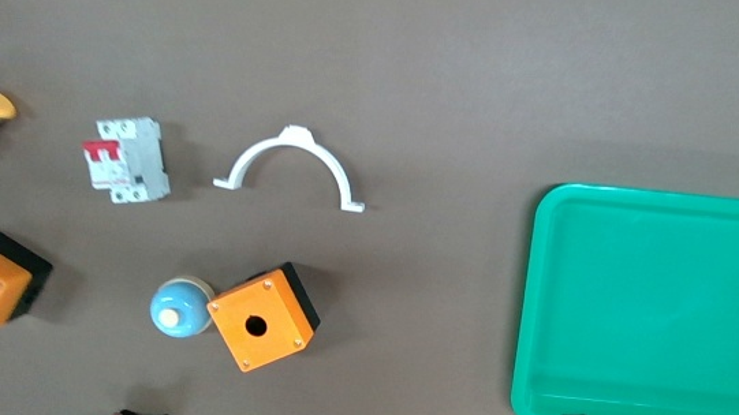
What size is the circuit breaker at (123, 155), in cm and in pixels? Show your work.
True span ≈ 7.8 cm
Edges: (118, 120), (131, 202)
Span in pixels = √((131 - 118)² + (202 - 120)²) = 83 px
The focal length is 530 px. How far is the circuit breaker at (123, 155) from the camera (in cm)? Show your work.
Distance from the camera = focal length × true span / span in pixels = 530 × 7.8 / 83 = 49.8 cm
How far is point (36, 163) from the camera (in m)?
0.545
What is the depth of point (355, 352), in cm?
58.0
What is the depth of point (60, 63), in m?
0.521
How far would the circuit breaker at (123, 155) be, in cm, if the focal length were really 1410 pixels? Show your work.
Distance from the camera = focal length × true span / span in pixels = 1410 × 7.8 / 83 = 132.5 cm
